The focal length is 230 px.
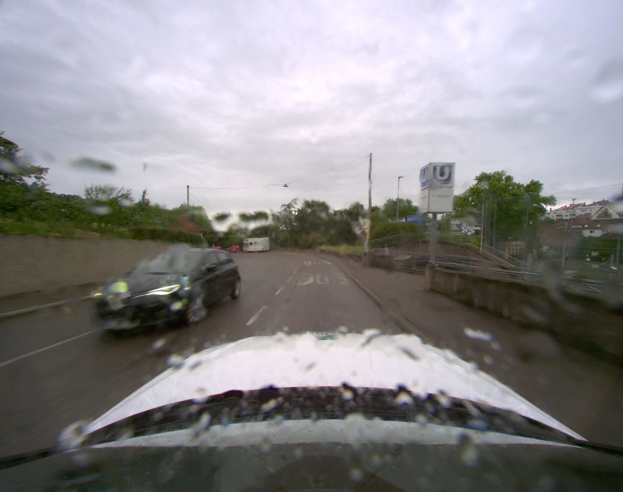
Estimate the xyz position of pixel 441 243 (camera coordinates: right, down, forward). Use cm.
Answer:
(1135, -12, 2106)

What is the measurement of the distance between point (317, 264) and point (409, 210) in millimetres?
50921

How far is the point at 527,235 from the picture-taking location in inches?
786

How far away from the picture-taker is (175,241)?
14906mm

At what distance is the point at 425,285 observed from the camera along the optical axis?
7646 millimetres

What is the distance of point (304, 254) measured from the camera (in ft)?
118

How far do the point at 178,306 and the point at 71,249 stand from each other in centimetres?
748

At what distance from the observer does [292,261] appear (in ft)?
79.6

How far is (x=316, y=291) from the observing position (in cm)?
809

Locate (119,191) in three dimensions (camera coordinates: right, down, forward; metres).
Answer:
(-10.12, -2.69, 12.02)

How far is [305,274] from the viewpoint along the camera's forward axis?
13.0 m

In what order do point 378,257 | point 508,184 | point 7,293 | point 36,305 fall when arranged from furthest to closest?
point 508,184, point 378,257, point 7,293, point 36,305

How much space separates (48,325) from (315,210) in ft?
141

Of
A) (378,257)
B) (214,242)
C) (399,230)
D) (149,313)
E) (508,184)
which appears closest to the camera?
(149,313)

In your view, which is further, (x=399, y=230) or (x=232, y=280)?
(x=399, y=230)

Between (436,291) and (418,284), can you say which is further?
(418,284)

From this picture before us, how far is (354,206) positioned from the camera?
50.7 m

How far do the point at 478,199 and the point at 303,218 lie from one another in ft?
120

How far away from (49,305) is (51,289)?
248cm

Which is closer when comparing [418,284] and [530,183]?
[418,284]

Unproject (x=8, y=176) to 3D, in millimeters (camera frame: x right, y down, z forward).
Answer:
(-22982, -5017, 17429)

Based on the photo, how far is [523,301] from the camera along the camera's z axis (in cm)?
399

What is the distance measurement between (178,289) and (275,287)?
4.50 m
